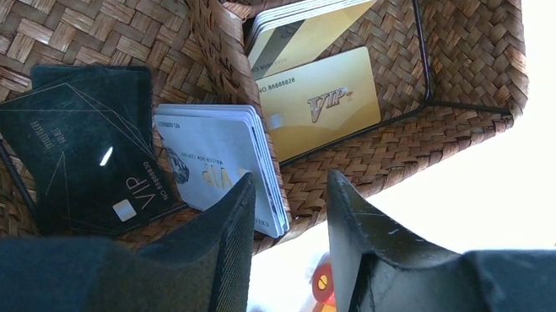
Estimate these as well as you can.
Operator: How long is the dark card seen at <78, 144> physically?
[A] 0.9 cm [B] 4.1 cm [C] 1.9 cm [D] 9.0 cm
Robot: [D] 9.0 cm
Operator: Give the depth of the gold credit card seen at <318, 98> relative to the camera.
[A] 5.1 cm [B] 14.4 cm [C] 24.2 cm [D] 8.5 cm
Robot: [C] 24.2 cm
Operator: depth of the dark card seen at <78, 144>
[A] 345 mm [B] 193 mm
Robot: [B] 193 mm
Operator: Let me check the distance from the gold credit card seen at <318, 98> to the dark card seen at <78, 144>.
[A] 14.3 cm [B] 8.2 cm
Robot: [A] 14.3 cm
